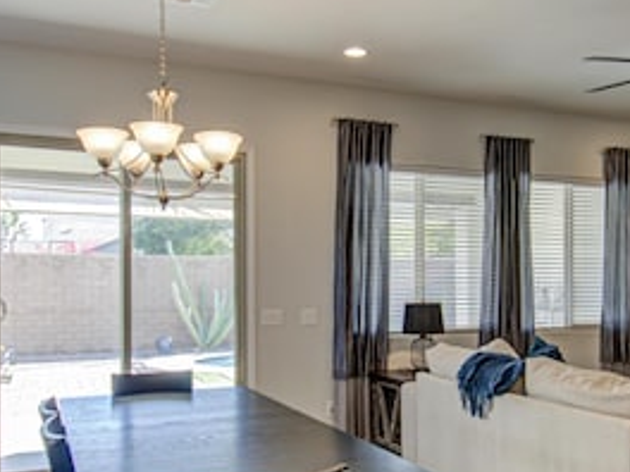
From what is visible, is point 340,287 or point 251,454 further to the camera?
point 340,287

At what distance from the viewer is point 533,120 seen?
22.8 ft

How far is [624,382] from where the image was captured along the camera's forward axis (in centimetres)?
358

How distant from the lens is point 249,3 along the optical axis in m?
4.42

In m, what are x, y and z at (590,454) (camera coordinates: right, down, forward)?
(1.31, 1.04, 3.57)

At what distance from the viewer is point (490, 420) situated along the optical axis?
434 centimetres

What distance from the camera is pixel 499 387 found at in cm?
422

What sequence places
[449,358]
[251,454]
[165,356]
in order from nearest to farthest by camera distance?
[251,454] → [449,358] → [165,356]

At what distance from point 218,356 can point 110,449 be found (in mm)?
2985

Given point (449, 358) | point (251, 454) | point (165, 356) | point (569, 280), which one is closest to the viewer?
point (251, 454)

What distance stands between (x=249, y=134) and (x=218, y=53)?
2.29 feet

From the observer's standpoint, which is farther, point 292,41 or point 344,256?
point 344,256

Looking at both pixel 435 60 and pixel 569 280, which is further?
pixel 569 280

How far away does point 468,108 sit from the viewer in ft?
22.0

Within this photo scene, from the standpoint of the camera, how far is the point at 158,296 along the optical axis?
569 centimetres

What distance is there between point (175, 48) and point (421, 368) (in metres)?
3.04

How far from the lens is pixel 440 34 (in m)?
4.89

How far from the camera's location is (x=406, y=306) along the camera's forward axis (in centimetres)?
618

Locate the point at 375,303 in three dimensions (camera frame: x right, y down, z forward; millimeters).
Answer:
(501, 541, 6146)

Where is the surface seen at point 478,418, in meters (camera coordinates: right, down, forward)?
(0.96, 1.07, 4.45)

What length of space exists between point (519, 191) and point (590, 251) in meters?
1.08

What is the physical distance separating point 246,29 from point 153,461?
304 cm

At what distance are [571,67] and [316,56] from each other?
1885 mm
